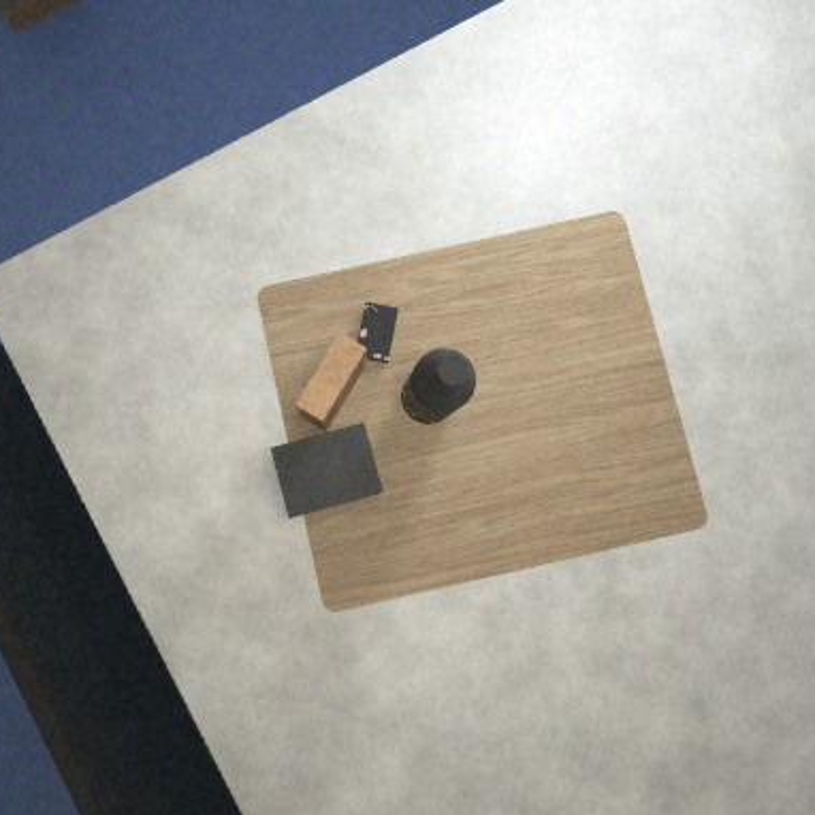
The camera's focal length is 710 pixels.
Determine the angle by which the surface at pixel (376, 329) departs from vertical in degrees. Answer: 90
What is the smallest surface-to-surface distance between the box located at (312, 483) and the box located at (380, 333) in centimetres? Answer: 8.3
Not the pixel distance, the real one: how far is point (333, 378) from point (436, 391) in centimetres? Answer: 10.8
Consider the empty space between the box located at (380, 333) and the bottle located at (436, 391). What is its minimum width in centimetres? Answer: 3.2
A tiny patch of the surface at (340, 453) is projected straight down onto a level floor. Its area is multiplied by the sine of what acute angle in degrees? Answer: 90
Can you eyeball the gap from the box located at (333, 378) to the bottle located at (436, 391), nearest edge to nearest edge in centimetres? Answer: 5.3
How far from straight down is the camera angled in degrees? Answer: 8
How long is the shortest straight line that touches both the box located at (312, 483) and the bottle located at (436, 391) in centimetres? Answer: 5.6
